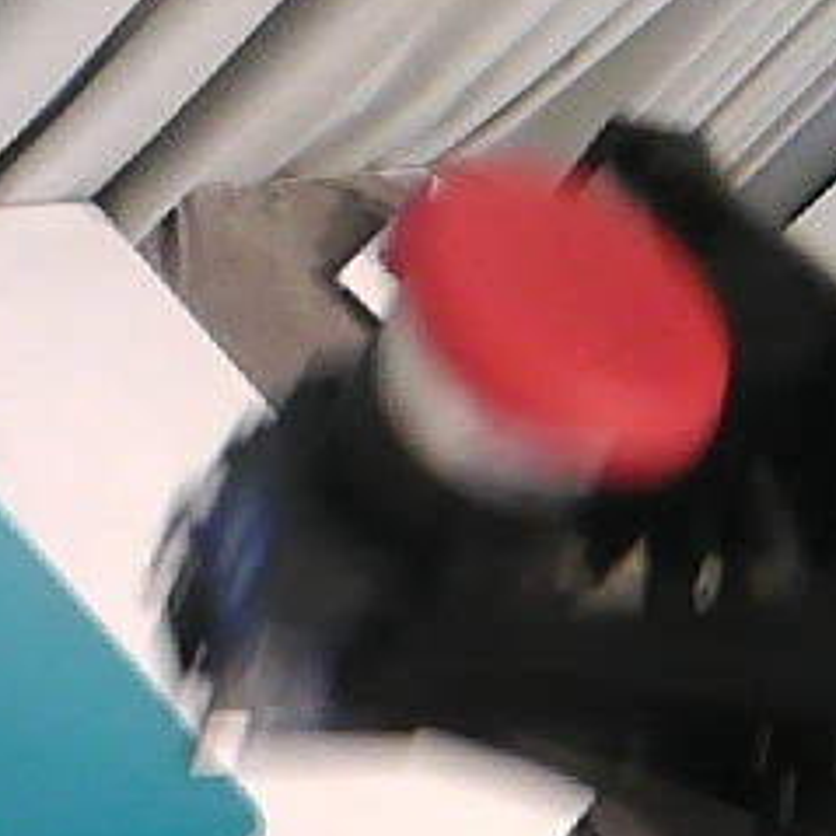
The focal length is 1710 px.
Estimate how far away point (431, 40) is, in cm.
129.0
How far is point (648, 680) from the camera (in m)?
0.204
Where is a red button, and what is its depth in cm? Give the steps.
Pixel: (571, 313)
Endpoints: (439, 184), (704, 449)
Span in the image = √((704 - 439)² + (449 - 184)²) = 375 px
Physical span ≈ 3.7 cm
Distance = focal length · physical span / span in the image = 1710 · 3.7 / 375 = 16.9 cm
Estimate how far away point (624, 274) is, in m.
0.178
